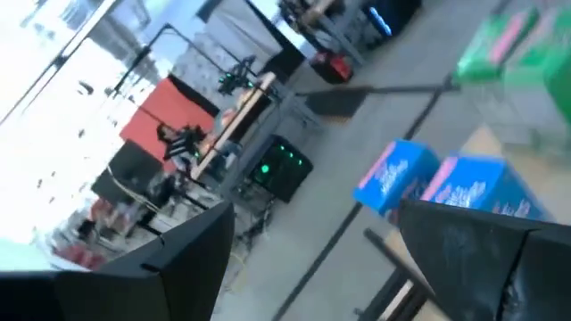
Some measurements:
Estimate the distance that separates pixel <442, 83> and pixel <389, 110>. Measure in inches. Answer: 19.7 in
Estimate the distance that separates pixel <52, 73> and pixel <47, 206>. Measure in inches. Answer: 53.0 in
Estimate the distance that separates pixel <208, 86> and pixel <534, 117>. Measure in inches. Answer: 119.9 in
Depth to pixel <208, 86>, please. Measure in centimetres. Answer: 300.3 cm
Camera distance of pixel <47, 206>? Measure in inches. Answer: 115.4 in
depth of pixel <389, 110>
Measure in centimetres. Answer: 250.6 cm
